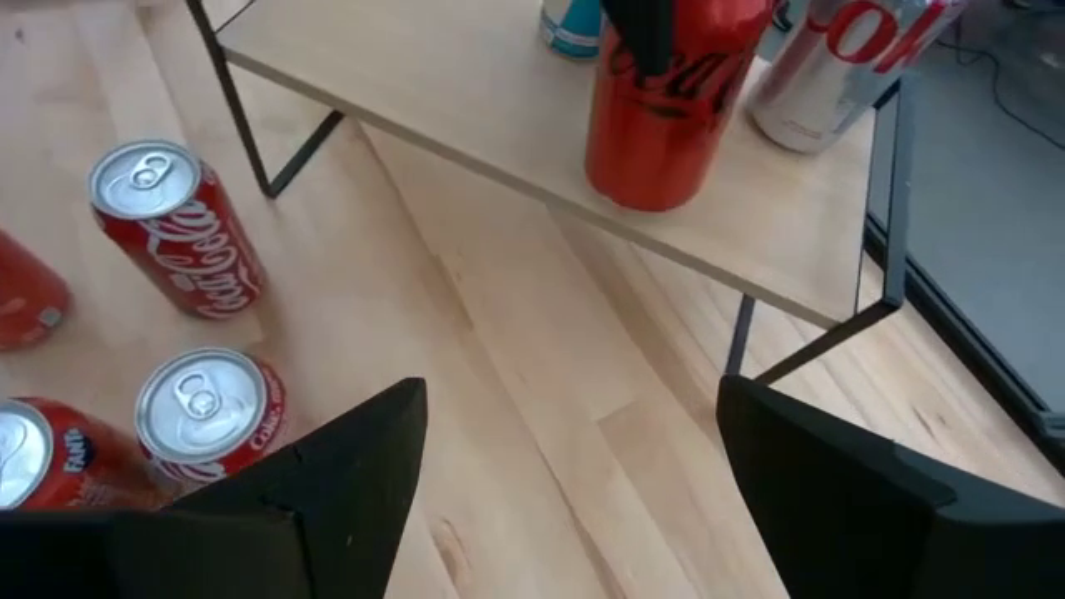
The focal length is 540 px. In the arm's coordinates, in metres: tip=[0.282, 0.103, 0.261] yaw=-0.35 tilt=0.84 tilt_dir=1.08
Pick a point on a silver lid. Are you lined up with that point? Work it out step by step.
Silver lid: pixel (145, 175)
Spot straight below the gripper: (481, 519)
Gap right in the picture ≈ -0.199 m
Gap up in the picture ≈ 0.160 m
Picture right, in the arm's axes = (cos(yaw), sin(yaw)) = (cos(-0.35), sin(-0.35)) = (0.939, -0.343)
Picture up, in the arm's axes = (-sin(yaw), cos(yaw)) = (0.343, 0.939)
Move = gap right × picture right + gap up × picture up = -0.199 × (0.939, -0.343) + 0.160 × (0.343, 0.939) = (-0.132, 0.218) m
Goal = tip + move = (0.282, 0.103) + (-0.132, 0.218) = (0.150, 0.321) m
Length of the move = √((-0.132)² + 0.218²) = 0.255 m
Lined up (within 0.02 m)? 0.255 ≥ 0.02, so no
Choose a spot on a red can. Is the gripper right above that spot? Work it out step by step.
Red can: pixel (659, 115)
Spot straight below the gripper: (481, 519)
Gap right in the picture ≈ 0.057 m
Gap up in the picture ≈ 0.152 m
Picture right, in the arm's axes = (cos(yaw), sin(yaw)) = (cos(-0.35), sin(-0.35)) = (0.939, -0.343)
Picture up, in the arm's axes = (-sin(yaw), cos(yaw)) = (0.343, 0.939)
Move = gap right × picture right + gap up × picture up = 0.057 × (0.939, -0.343) + 0.152 × (0.343, 0.939) = (0.106, 0.123) m
Goal = tip + move = (0.282, 0.103) + (0.106, 0.123) = (0.388, 0.226) m
Length of the move = √(0.106² + 0.123²) = 0.162 m
Lined up (within 0.02 m)? 0.162 ≥ 0.02, so no
